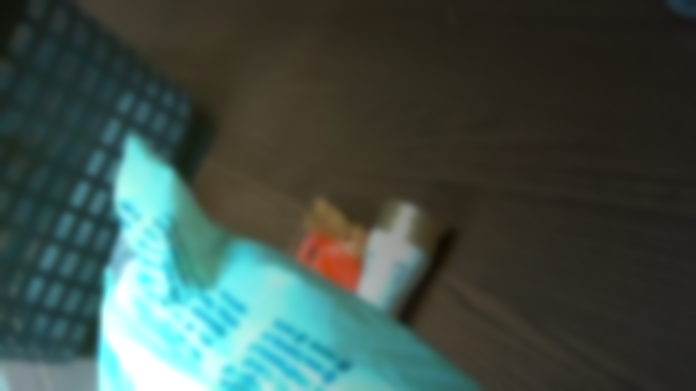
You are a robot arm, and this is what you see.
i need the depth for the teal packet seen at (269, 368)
Approximately 3.4 in.
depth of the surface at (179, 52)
35.0 in.
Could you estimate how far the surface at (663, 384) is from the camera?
Its depth is about 12.4 in.
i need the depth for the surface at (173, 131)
Approximately 26.6 in.
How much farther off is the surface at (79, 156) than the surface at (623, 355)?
The surface at (79, 156) is farther by 10.6 in.
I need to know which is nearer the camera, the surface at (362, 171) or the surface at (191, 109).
The surface at (362, 171), it seems.
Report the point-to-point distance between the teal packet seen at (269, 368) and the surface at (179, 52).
The distance is about 34.2 in.
